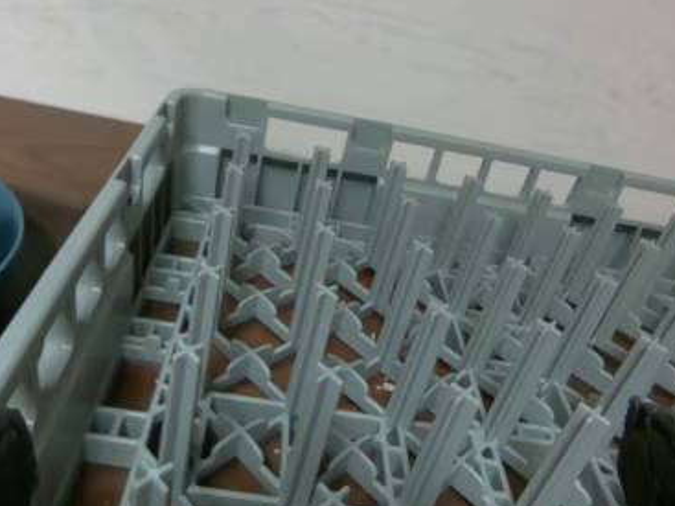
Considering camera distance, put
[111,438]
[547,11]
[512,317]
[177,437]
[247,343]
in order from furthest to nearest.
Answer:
[547,11] → [512,317] → [247,343] → [111,438] → [177,437]

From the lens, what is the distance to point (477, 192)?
0.454 m

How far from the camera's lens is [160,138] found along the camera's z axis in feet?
1.171

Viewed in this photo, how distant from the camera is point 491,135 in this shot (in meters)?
0.596

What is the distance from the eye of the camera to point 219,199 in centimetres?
45.5

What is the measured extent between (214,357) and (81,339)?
83 mm

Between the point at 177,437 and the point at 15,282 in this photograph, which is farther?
the point at 15,282

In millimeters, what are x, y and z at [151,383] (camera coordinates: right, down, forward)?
(-98, 69, 311)

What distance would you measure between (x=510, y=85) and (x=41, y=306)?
0.489m

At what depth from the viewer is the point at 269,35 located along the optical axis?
1.800 feet

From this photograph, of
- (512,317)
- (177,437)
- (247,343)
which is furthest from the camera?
(512,317)

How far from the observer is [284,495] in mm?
258

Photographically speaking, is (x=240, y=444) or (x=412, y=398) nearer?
(x=240, y=444)

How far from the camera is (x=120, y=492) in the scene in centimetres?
25.9

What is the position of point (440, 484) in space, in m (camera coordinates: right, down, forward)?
(0.043, 0.098, 0.255)

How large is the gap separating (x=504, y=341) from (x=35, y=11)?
0.502 metres

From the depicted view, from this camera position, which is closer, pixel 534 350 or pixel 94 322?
pixel 94 322

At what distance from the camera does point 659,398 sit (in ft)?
1.296

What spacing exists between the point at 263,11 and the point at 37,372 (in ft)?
1.395

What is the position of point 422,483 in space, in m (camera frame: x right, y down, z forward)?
(0.036, 0.098, 0.259)

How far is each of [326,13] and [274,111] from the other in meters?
0.160

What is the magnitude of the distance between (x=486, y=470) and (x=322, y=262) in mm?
134

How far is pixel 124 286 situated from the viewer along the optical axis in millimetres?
313
